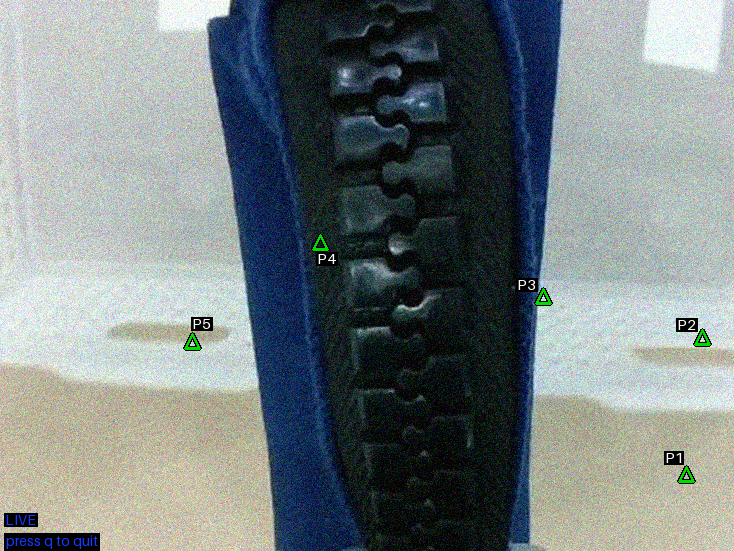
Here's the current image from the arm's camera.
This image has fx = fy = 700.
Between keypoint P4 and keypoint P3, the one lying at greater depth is keypoint P3.
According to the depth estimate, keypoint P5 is 26.7 cm from the camera.
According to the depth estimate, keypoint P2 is 27.5 cm from the camera.
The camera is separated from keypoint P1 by 34.5 cm.
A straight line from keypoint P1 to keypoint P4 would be 34.4 cm long.
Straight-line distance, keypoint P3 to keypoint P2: 7.3 cm.
